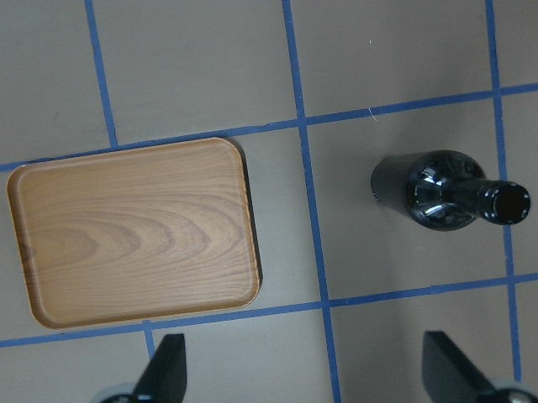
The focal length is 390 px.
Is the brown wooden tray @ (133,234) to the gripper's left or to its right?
left
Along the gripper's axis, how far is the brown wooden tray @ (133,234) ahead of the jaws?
0.351 m
